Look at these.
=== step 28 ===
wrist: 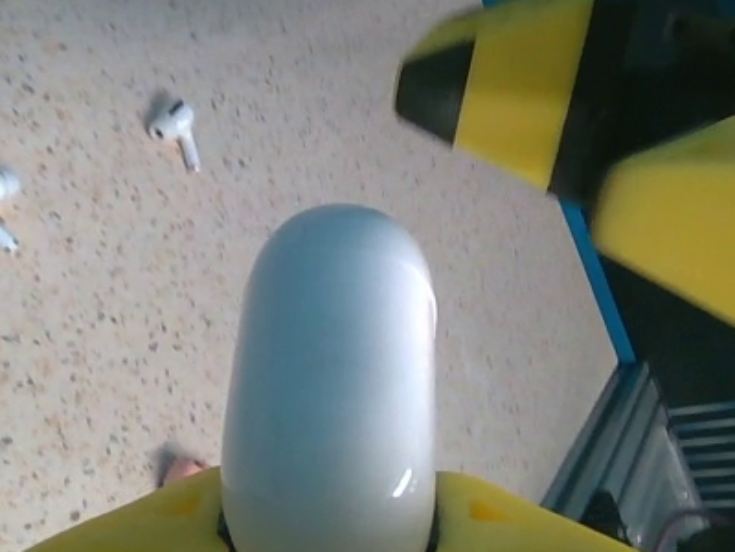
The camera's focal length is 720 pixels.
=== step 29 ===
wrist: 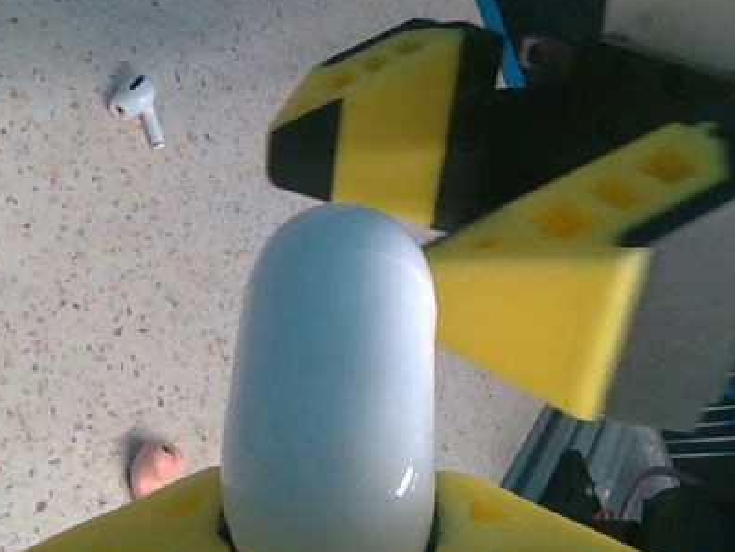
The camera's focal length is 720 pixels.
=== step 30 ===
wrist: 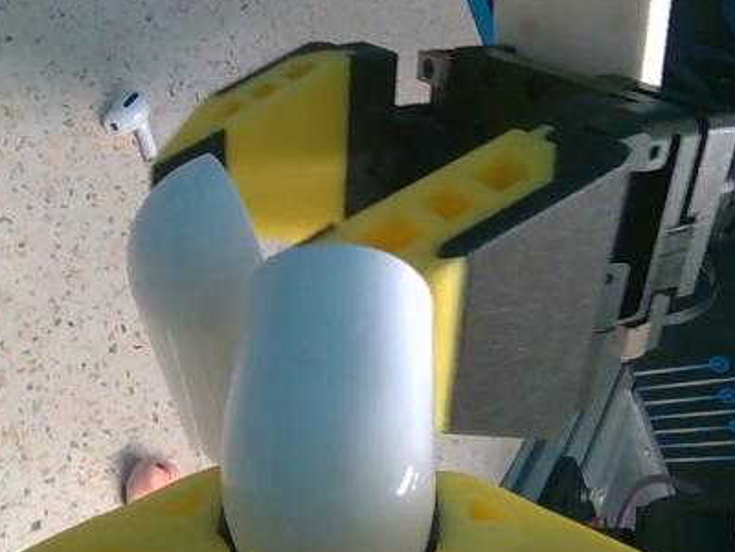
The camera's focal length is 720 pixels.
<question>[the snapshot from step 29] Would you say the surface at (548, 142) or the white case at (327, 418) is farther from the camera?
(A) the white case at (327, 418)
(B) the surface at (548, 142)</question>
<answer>(B)</answer>
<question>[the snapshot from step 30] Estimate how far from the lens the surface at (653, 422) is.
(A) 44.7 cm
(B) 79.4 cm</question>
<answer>(B)</answer>
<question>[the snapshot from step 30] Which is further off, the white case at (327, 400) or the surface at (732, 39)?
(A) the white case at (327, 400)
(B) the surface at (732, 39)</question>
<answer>(B)</answer>
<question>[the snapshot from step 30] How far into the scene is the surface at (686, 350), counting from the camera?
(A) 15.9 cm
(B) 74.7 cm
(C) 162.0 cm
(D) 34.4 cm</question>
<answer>(B)</answer>
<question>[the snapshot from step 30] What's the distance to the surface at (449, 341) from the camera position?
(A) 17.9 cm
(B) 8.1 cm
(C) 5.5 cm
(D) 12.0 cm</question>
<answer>(D)</answer>
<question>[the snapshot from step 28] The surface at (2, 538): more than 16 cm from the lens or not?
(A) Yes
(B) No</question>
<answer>(A)</answer>
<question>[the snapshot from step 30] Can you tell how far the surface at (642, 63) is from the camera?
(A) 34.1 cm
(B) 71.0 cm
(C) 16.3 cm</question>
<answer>(C)</answer>
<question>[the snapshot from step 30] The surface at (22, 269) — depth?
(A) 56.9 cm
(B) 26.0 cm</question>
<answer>(B)</answer>
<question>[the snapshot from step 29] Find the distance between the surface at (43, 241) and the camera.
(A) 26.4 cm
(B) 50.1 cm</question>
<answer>(A)</answer>
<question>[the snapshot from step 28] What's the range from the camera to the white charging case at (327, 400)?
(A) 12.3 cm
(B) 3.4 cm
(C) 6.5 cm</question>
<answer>(C)</answer>
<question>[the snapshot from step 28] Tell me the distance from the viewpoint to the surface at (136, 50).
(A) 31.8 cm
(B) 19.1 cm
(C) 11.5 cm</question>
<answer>(A)</answer>
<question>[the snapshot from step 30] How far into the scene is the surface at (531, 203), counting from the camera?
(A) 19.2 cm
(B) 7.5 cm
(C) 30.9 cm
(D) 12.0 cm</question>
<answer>(D)</answer>
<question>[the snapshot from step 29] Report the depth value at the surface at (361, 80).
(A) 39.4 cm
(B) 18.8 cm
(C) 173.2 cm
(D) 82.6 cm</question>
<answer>(B)</answer>
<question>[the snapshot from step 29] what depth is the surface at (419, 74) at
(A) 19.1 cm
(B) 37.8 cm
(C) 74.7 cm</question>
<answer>(A)</answer>
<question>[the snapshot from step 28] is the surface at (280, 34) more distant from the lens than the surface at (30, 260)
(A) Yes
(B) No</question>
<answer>(A)</answer>
